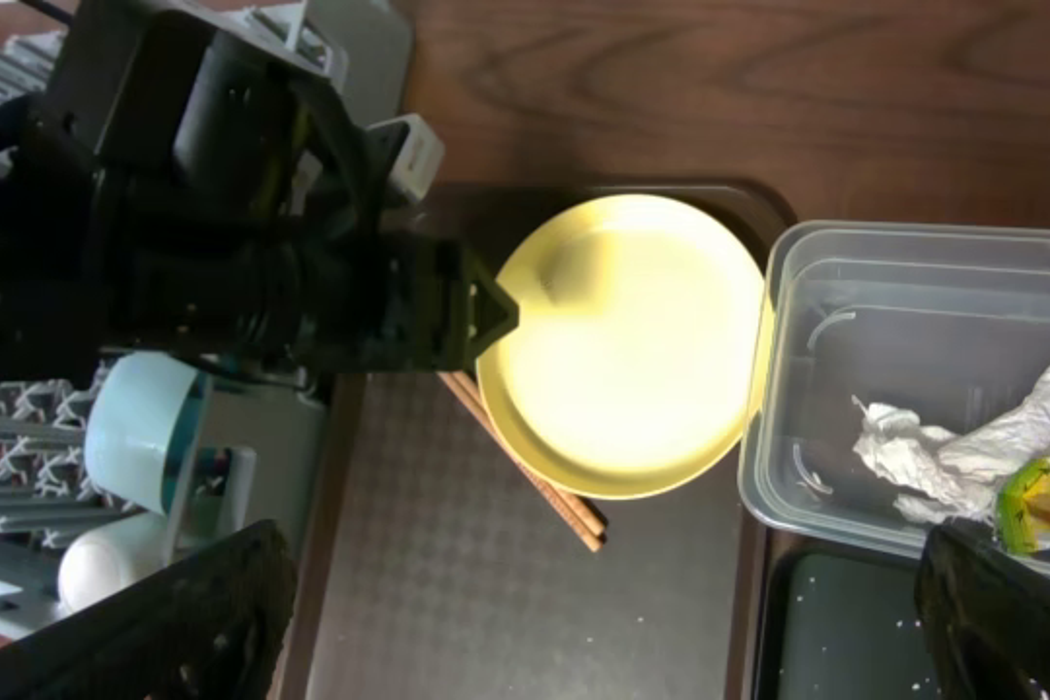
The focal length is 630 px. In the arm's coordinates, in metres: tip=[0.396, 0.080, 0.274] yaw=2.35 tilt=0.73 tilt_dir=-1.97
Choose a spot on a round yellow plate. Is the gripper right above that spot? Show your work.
Round yellow plate: pixel (613, 380)
Spot straight below the gripper: (758, 521)
Gap right in the picture ≈ -0.085 m
Gap up in the picture ≈ 0.084 m
Picture right, in the arm's axes = (cos(yaw), sin(yaw)) = (cos(2.35), sin(2.35)) = (-0.703, 0.711)
Picture up, in the arm's axes = (-sin(yaw), cos(yaw)) = (-0.711, -0.703)
Move = gap right × picture right + gap up × picture up = -0.085 × (-0.703, 0.711) + 0.084 × (-0.711, -0.703) = (0.000, -0.119) m
New position = tip + move = (0.396, 0.080) + (0.000, -0.119) = (0.396, -0.039) m
Distance to move = √(0.000² + (-0.119)²) = 0.119 m
Lined up (within 0.02 m)? 0.119 ≥ 0.02, so no
